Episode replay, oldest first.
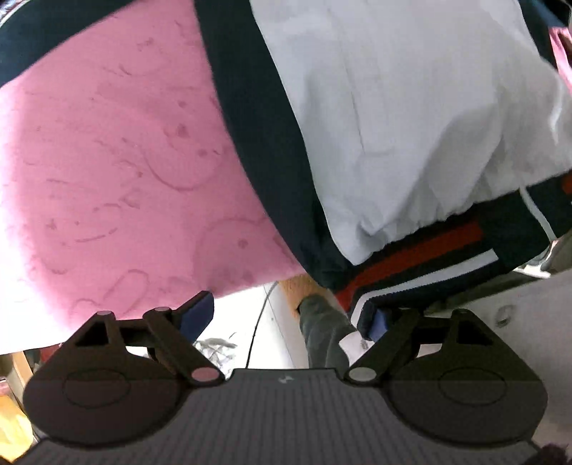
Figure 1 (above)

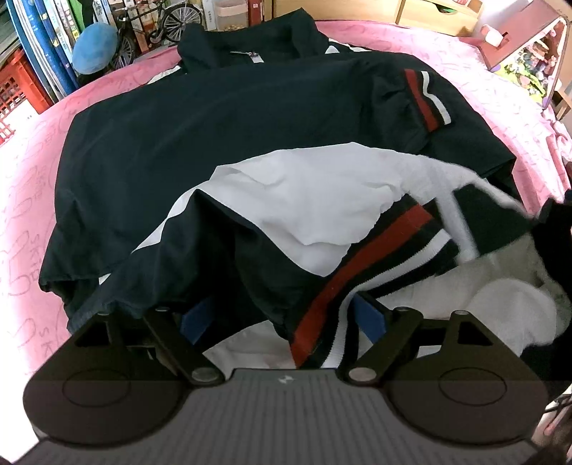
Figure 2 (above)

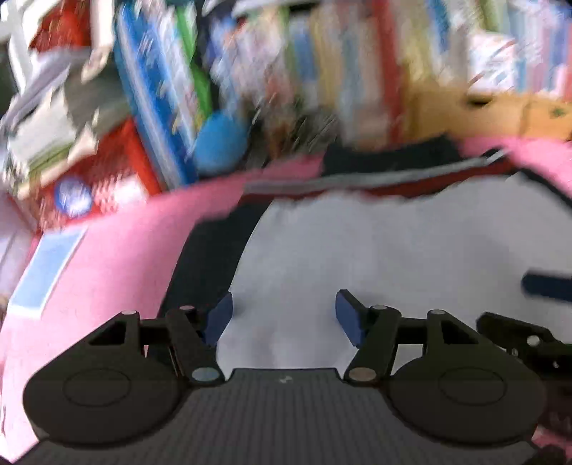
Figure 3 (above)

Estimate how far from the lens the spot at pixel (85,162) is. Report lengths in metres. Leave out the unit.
0.309
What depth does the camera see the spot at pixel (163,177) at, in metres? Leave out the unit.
0.351
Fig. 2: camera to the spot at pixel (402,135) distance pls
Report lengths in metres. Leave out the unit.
0.188
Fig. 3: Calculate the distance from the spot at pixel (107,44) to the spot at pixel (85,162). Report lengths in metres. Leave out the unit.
0.178
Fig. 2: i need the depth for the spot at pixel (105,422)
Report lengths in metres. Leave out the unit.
0.036
